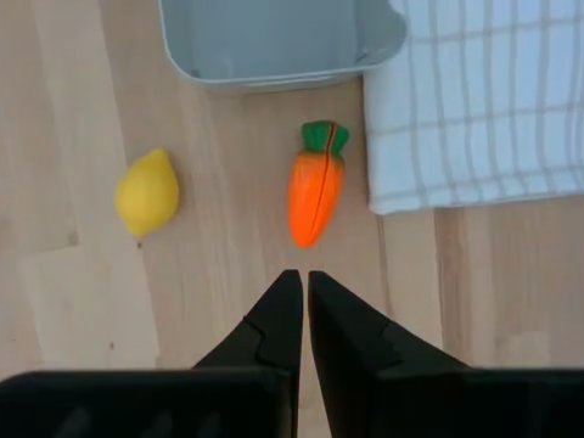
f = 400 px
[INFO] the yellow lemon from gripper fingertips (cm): 18.3
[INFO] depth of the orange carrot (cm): 27.1
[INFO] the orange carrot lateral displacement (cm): 1.8 to the right
